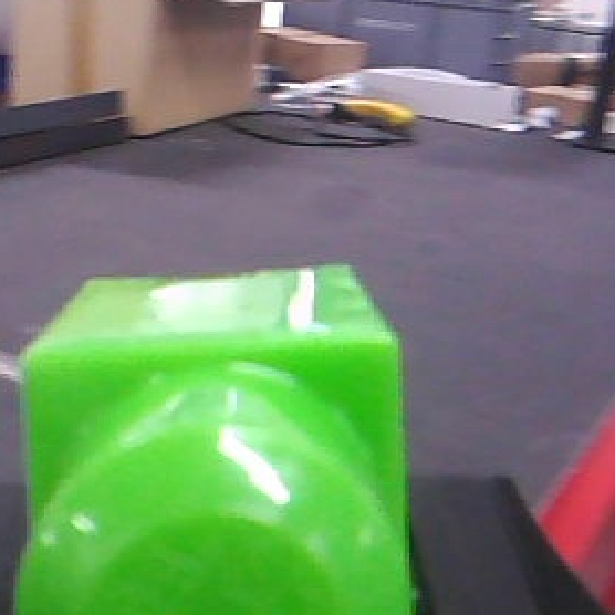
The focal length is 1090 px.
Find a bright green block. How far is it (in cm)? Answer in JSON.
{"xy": [215, 596], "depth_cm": 8.1}
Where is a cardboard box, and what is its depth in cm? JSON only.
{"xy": [96, 27], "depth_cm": 176.7}
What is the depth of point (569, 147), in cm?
200.9
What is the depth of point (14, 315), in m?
0.979
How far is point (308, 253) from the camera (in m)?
1.239
